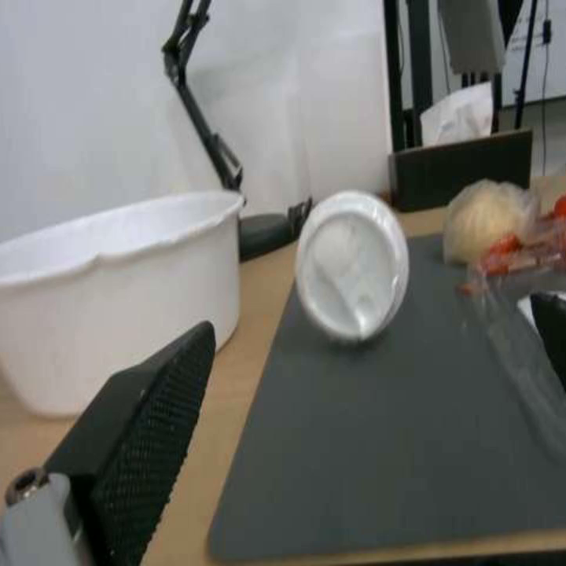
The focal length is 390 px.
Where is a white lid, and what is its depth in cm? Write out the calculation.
Location: (353, 260)
Opposite edges: (296, 262), (408, 269)
Apparent span = sqrt((408 - 296)**2 + (269 - 262)**2) = 112 px
True span ~ 8.5 cm
Depth = focal length * true span / apparent span = 390 * 8.5 / 112 = 29.6 cm
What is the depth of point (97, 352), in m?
0.27
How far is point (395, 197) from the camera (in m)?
0.68
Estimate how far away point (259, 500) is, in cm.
19.7
